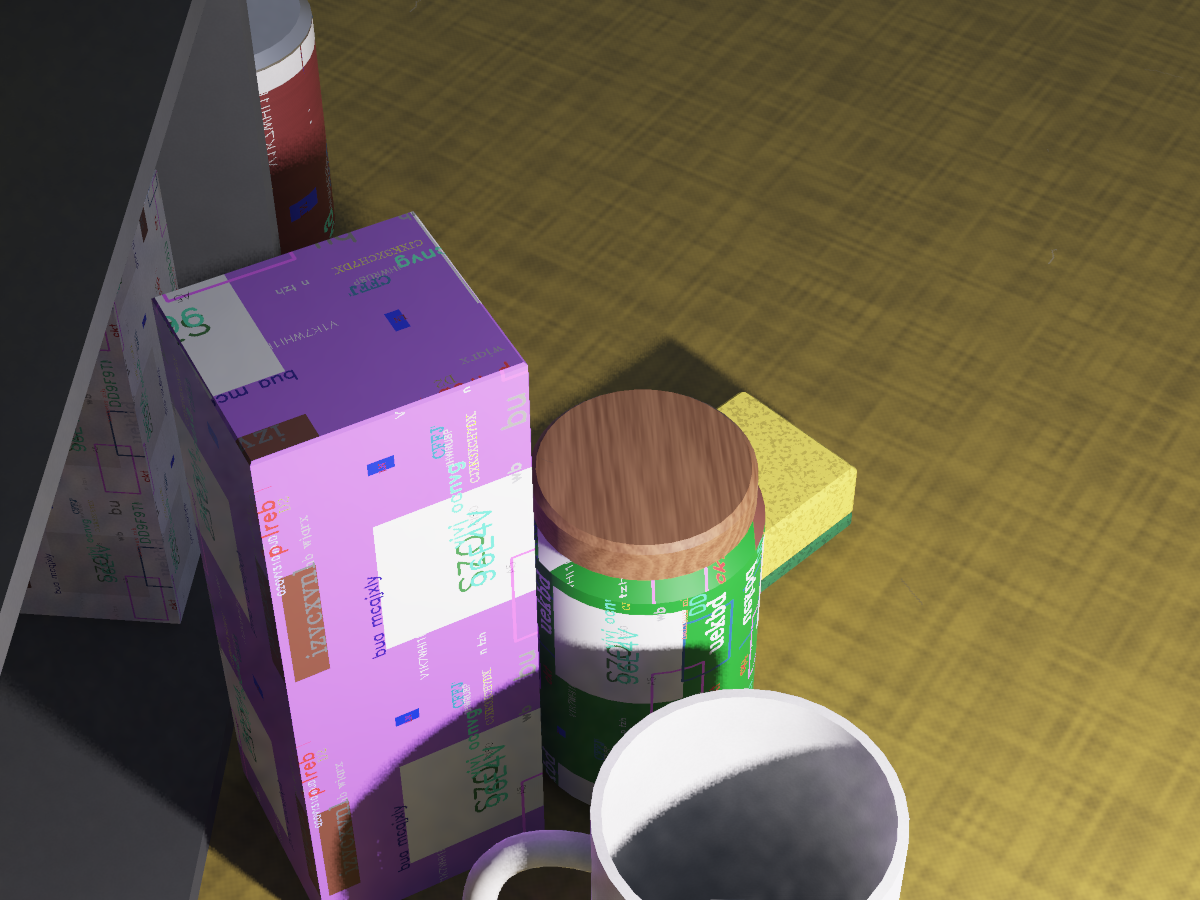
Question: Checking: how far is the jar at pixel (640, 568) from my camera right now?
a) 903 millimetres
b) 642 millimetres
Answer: b

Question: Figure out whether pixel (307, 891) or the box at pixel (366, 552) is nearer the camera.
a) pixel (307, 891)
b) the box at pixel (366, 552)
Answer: b

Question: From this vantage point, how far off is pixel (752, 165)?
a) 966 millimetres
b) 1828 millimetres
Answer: a

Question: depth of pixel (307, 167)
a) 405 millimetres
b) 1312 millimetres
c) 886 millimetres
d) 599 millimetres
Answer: c

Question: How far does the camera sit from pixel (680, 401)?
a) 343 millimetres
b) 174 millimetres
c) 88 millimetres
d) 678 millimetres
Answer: d

